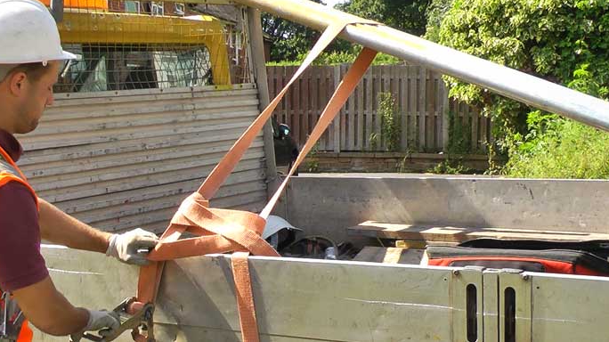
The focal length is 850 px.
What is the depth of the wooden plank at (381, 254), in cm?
390.4
